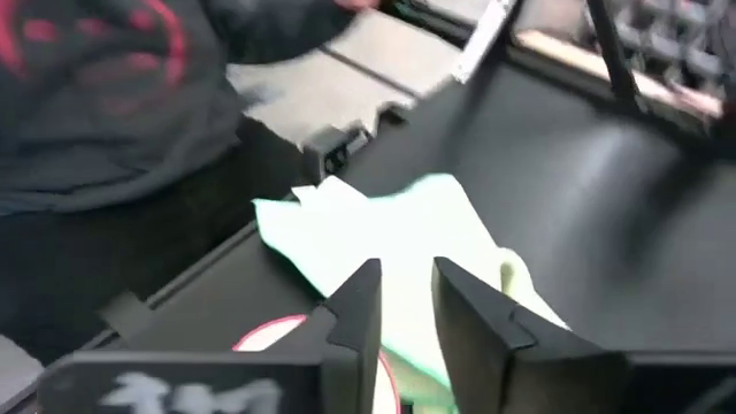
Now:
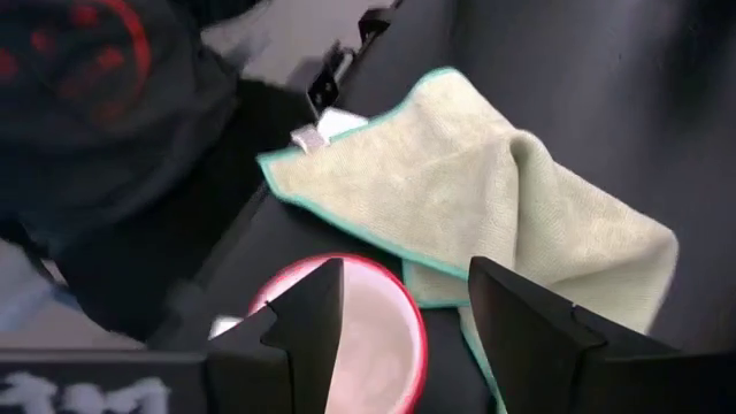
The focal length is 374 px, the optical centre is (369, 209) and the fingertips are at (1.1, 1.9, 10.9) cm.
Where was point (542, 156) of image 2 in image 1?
[524, 275]
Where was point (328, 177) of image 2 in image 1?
[316, 237]
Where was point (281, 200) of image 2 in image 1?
[265, 243]
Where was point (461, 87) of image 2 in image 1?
[459, 196]
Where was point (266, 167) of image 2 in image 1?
[260, 210]
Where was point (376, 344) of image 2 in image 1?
out of view
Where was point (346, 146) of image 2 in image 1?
[341, 215]
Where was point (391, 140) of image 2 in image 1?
[385, 222]
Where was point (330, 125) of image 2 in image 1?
[330, 192]
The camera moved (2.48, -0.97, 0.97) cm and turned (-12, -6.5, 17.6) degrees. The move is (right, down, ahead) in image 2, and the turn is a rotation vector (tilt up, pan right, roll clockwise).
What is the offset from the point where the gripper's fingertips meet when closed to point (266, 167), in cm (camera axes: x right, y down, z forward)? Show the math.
Same point in image 1: (260, 210)
Lens distortion: small
Without the rotation = (260, 210) rotated by (12, 6.5, -17.6) degrees = (297, 159)
Shift in x = 297 − 266 = 31 px
Pixels from centre = 297 − 369 = -72 px
Depth = (focal length × move right − pixels from centre × move ahead) ÷ shift = (374 × 2.48 − (-72) × 0.97) ÷ 31 = (927.52 − (-69.84)) ÷ 31 = 997.36 ÷ 31 = 32.2 cm
Right of the camera = (x − centre x) × depth ÷ focal length = (266 − 369) × 32.2 ÷ 374 = -8.9 cm
Down from the camera = (y − centre y) × depth ÷ focal length = (167 − 209) × 32.2 ÷ 374 = -3.6 cm
From the fingertips = (right, down, depth) − fingertips = (-8.9, -3.6, 32.2) − (1.1, 1.9, 10.9) = (-10.0, -5.5, 21.3) cm
Between the fingers? no
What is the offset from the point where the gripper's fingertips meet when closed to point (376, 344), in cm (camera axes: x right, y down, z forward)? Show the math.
Same point in image 1: out of view, so can't triangulate
Estimated depth ≈ 15.9 cm
Right of the camera = (x − centre x) × depth ÷ focal length = (376 − 369) × 15.9 ÷ 374 = 0.3 cm
Down from the camera = (y − centre y) × depth ÷ focal length = (344 − 209) × 15.9 ÷ 374 = 5.7 cm
From the fingertips = (right, down, depth) − fingertips = (0.3, 5.7, 15.9) − (1.1, 1.9, 10.9) = (-0.8, 3.8, 5.0) cm
Between the fingers? no
